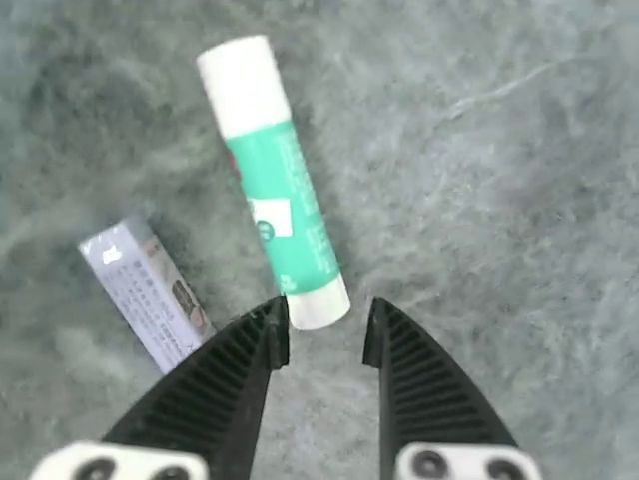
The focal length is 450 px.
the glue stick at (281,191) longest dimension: 85 millimetres
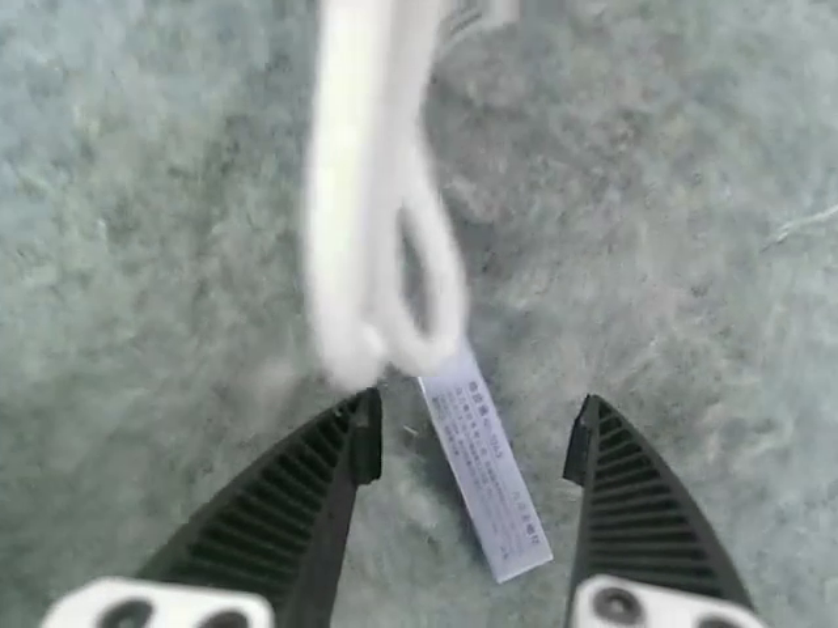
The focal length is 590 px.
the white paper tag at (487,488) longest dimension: 58 millimetres
